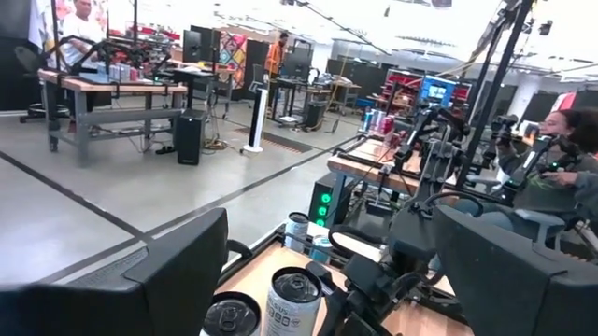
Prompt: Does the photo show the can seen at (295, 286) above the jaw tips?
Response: no

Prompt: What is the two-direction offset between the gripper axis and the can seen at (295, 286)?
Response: 1.6 cm to the left, 16.4 cm down

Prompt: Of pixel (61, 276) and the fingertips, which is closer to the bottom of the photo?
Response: pixel (61, 276)

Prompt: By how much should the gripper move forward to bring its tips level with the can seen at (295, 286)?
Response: 15.8 cm

